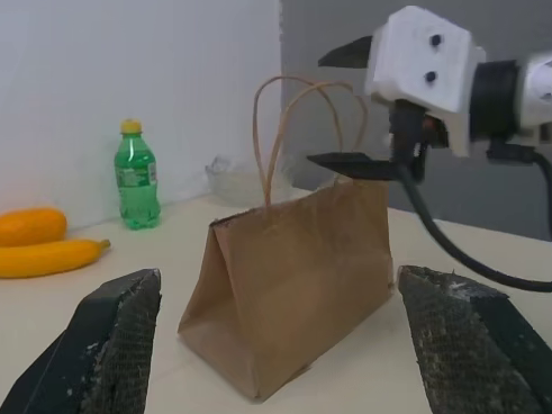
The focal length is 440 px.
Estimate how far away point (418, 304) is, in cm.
9.3
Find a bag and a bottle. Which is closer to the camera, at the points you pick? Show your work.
Bag: at (296, 272), depth ≈ 33.7 cm
Bottle: at (136, 172), depth ≈ 64.9 cm
Compare the depths: 33.7 < 64.9
Closer: bag
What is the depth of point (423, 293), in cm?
9.1
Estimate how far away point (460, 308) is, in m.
0.08
